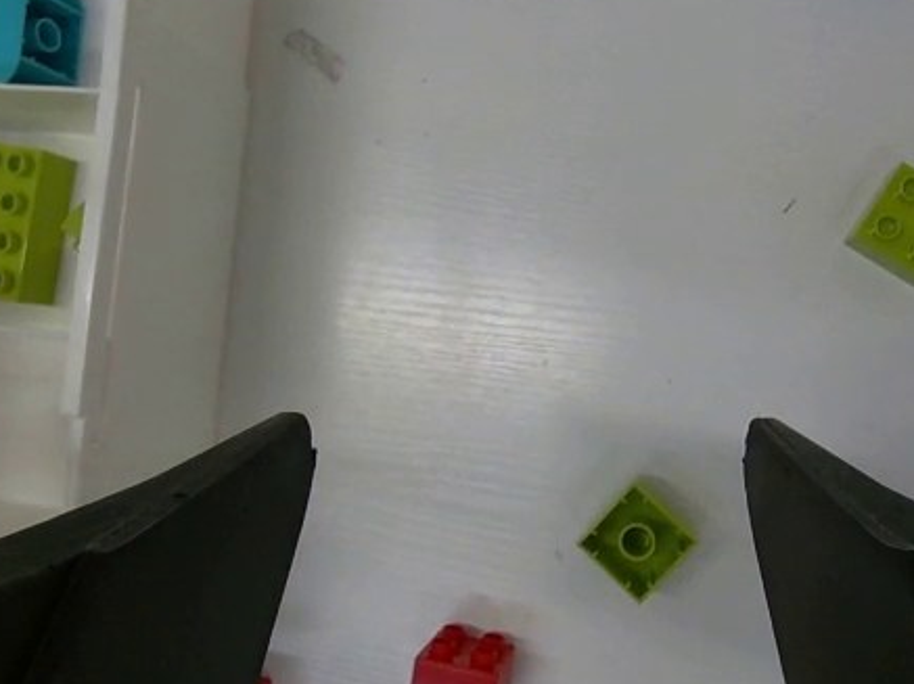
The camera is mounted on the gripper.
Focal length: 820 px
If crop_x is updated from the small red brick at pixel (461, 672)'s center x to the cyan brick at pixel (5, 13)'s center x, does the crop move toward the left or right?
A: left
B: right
A

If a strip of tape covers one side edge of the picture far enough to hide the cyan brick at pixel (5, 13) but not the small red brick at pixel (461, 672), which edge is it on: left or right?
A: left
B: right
A

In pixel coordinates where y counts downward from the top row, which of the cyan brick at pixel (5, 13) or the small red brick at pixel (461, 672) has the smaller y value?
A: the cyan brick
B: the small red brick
A

